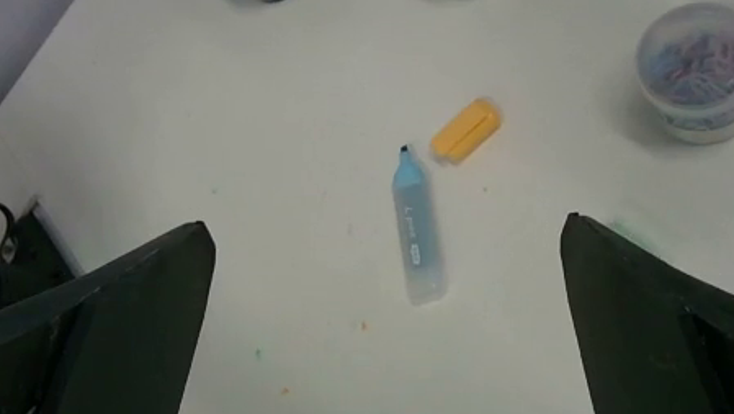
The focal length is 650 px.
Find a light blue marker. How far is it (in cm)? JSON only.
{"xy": [425, 279], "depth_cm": 39.4}
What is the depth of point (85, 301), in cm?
9.4
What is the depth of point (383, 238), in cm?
42.4
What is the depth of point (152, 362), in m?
0.114
